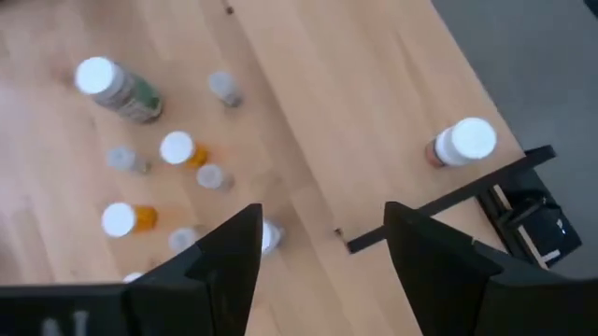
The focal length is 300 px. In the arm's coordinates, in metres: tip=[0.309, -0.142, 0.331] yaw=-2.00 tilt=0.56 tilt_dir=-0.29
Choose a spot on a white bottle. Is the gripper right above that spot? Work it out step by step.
White bottle: at (119, 90)
Where the gripper would land: (325, 224)
Error right in the picture ≈ -0.258 m
Error up in the picture ≈ 0.167 m
Picture right, in the arm's axes = (cos(yaw), sin(yaw)) = (cos(-2.00), sin(-2.00)) = (-0.416, -0.909)
Picture up, in the arm's axes = (-sin(yaw), cos(yaw)) = (0.909, -0.416)
Move = error right × picture right + error up × picture up = -0.258 × (-0.416, -0.909) + 0.167 × (0.909, -0.416) = (0.259, 0.165) m
New position = tip + move = (0.309, -0.142) + (0.259, 0.165) = (0.568, 0.023) m
Distance to move = √(0.259² + 0.165²) = 0.307 m
Lined up (within 0.02 m)? 0.307 ≥ 0.02, so no
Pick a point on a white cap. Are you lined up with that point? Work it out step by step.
White cap: at (119, 217)
Where the gripper would land: (325, 224)
Error right in the picture ≈ -0.267 m
Error up in the picture ≈ 0.007 m
Picture right, in the arm's axes = (cos(yaw), sin(yaw)) = (cos(-2.00), sin(-2.00)) = (-0.416, -0.909)
Picture up, in the arm's axes = (-sin(yaw), cos(yaw)) = (0.909, -0.416)
Move = error right × picture right + error up × picture up = -0.267 × (-0.416, -0.909) + 0.007 × (0.909, -0.416) = (0.117, 0.240) m
New position = tip + move = (0.309, -0.142) + (0.117, 0.240) = (0.426, 0.098) m
Distance to move = √(0.117² + 0.240²) = 0.267 m
Lined up (within 0.02 m)? 0.267 ≥ 0.02, so no
